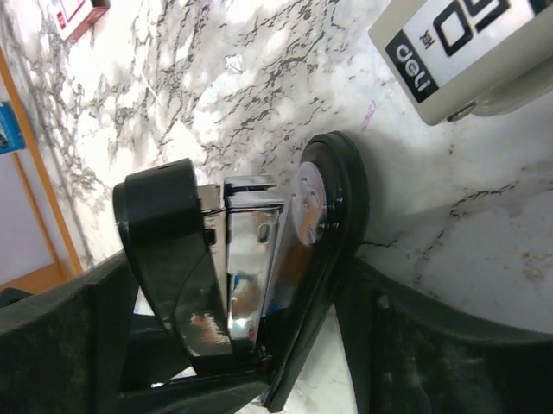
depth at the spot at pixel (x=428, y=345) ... 0.07 meters.
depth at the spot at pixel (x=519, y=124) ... 0.09 meters.
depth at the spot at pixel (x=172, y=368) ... 0.20 meters.
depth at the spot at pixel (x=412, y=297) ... 0.10 meters.
